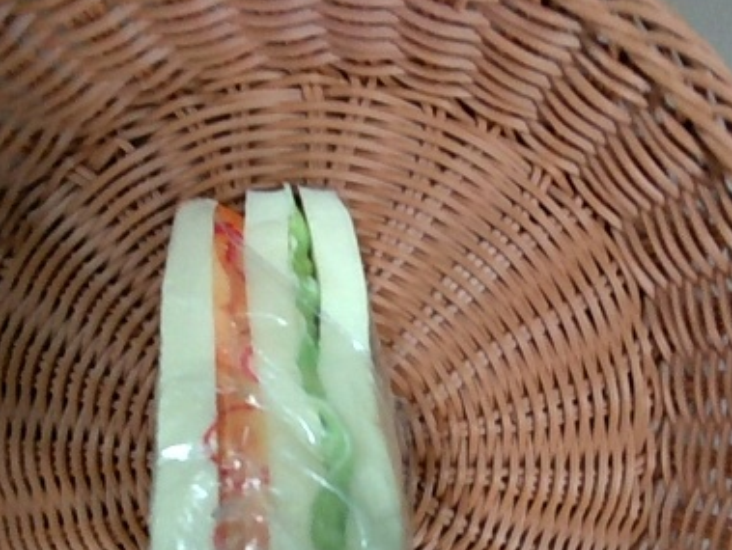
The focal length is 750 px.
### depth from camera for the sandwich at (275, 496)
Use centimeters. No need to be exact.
14 cm

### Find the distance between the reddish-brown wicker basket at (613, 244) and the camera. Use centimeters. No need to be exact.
22 cm

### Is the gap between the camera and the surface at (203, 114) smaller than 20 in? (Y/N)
Y

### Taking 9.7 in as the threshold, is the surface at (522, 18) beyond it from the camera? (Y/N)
N

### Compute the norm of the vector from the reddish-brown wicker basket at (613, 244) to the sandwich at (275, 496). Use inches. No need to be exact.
5 in

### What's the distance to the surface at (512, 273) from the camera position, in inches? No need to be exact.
9 in

